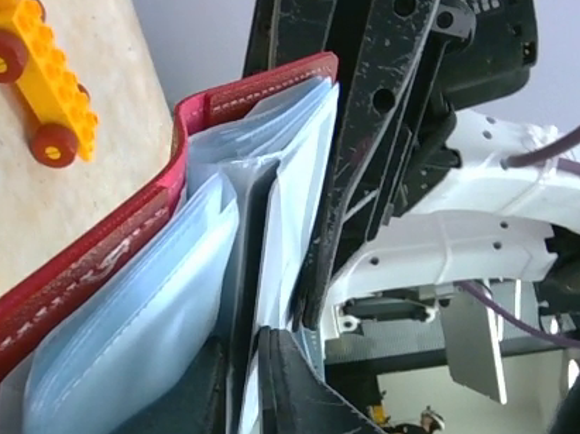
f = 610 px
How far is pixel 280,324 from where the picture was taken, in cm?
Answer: The camera is 15.5cm from pixel 280,324.
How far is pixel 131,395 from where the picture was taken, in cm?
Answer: The camera is 9.9cm from pixel 131,395.
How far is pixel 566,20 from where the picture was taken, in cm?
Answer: The camera is 74.1cm from pixel 566,20.
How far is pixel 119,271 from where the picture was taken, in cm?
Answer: The camera is 10.0cm from pixel 119,271.
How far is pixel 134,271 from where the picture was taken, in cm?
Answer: The camera is 9.9cm from pixel 134,271.
